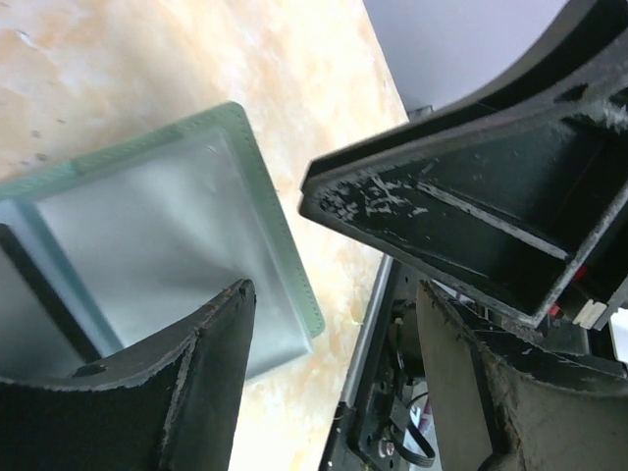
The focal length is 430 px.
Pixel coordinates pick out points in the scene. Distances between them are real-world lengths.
The vector from pixel column 288, row 436 to pixel column 508, row 233 has a length of 170 millimeters.
The estimated distance from pixel column 392, row 91 to pixel column 269, row 310 is 335 millimeters.
The distance separating pixel column 604, row 142 and pixel column 615, row 81 is roughly 21 millimeters.
Seen from the camera, pixel column 288, row 436 lies at a depth of 231 millimeters.
From the lens, pixel column 392, row 91 is about 435 millimeters away.
The camera is separated from pixel column 615, row 81 by 98 millimeters.
Pixel column 269, row 310 has a depth from the camera of 170 millimeters.
Of pixel column 553, row 43 and pixel column 604, row 142, the one farther from the camera is pixel column 553, row 43.
